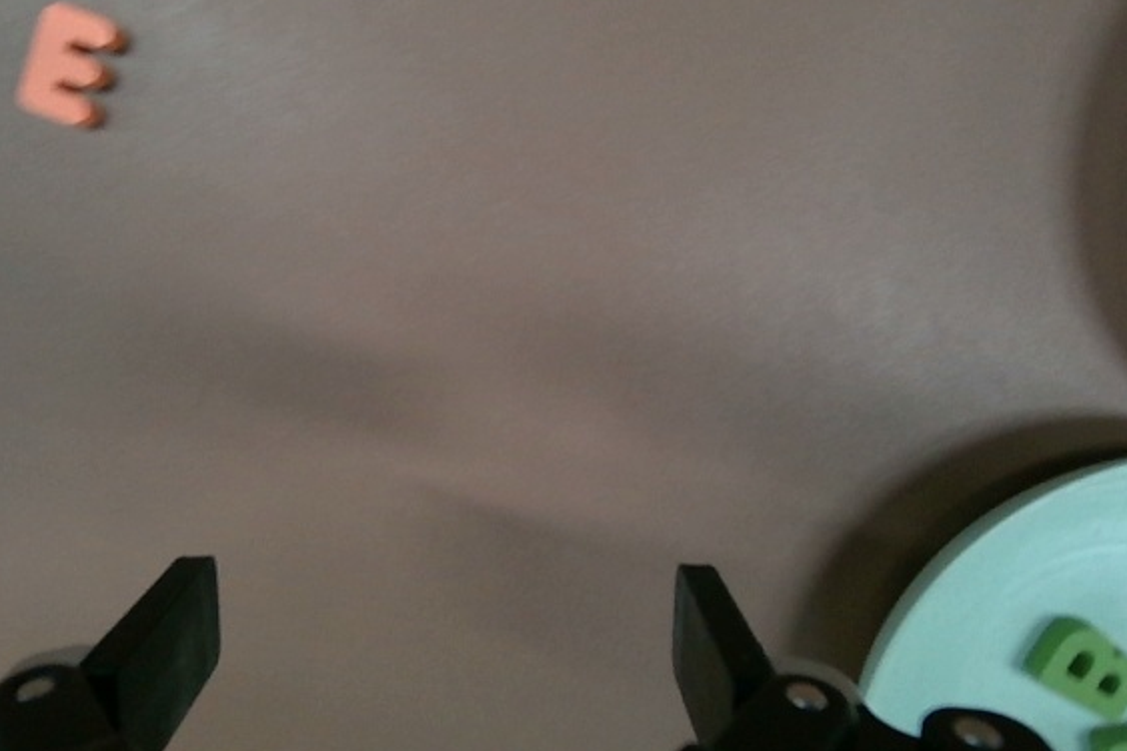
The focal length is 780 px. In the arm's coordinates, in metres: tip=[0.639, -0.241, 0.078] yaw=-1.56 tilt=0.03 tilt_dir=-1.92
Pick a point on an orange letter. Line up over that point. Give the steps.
Orange letter: at (61, 69)
Going straight down, the gripper lands at: (458, 476)
Gap right in the image ≈ -0.112 m
Gap up in the image ≈ 0.128 m
Image right, in the arm's axes = (cos(yaw), sin(yaw)) = (cos(-1.56), sin(-1.56)) = (0.011, -1.000)
Image up, in the arm's axes = (-sin(yaw), cos(yaw)) = (1.000, 0.011)
Move = gap right · image right + gap up · image up = -0.112 · (0.011, -1.000) + 0.128 · (1.000, 0.011) = (0.127, 0.113) m
Goal = tip + move = (0.639, -0.241) + (0.127, 0.113) = (0.766, -0.128) m
Length of the move = √(0.127² + 0.113²) = 0.170 m
Lined up before the move (within 0.02 m)? 0.170 ≥ 0.02, so no
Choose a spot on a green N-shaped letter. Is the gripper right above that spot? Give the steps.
Green N-shaped letter: at (1071, 659)
Going straight down, the gripper lands at: (458, 476)
Gap right in the image ≈ 0.197 m
Gap up in the image ≈ -0.064 m
Image right, in the arm's axes = (cos(yaw), sin(yaw)) = (cos(-1.56), sin(-1.56)) = (0.011, -1.000)
Image up, in the arm's axes = (-sin(yaw), cos(yaw)) = (1.000, 0.011)
Move = gap right · image right + gap up · image up = 0.197 · (0.011, -1.000) + (-0.064) · (1.000, 0.011) = (-0.062, -0.198) m
Goal = tip + move = (0.639, -0.241) + (-0.062, -0.198) = (0.577, -0.439) m
Length of the move = √((-0.062)² + (-0.198)²) = 0.207 m
Lined up (within 0.02 m)? 0.207 ≥ 0.02, so no
